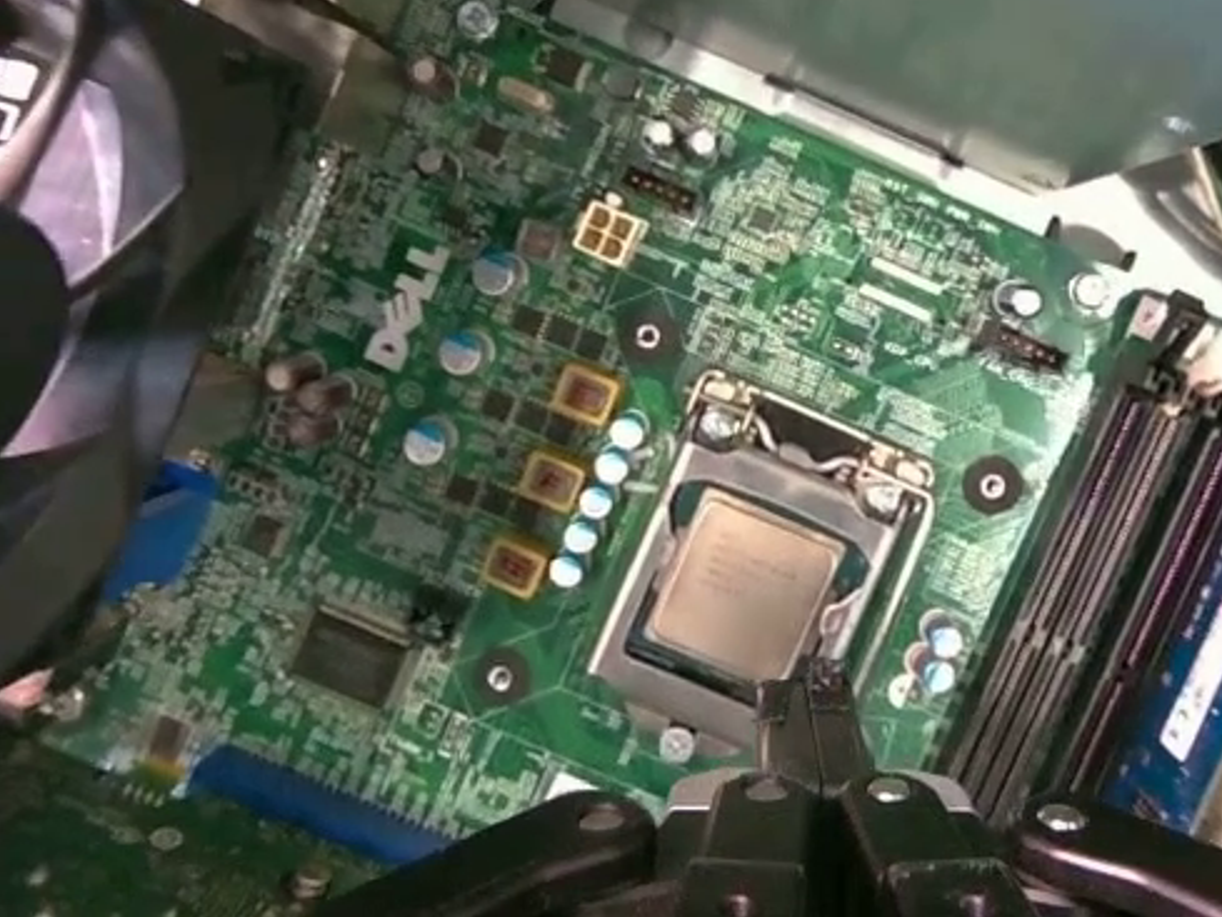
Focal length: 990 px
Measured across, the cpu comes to 1.2 inches.
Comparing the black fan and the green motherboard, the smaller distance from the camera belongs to the black fan.
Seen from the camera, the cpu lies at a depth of 7.6 inches.
